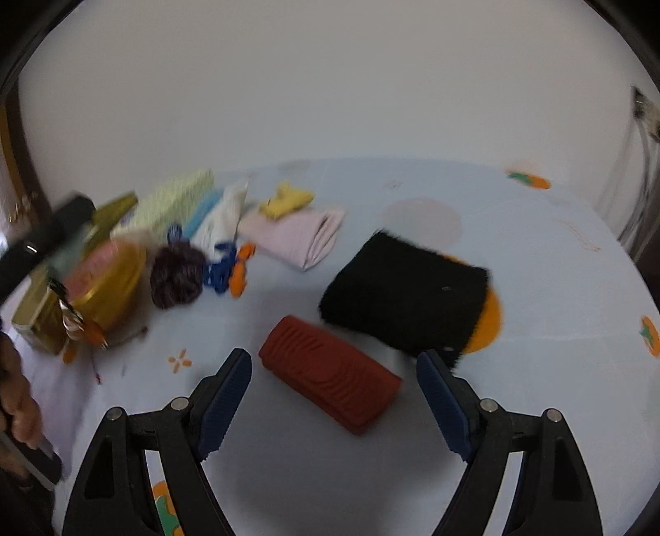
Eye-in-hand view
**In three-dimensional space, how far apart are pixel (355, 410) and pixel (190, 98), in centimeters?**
47.8 cm

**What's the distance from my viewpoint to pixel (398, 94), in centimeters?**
26.9 cm

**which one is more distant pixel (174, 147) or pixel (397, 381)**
Pixel (174, 147)

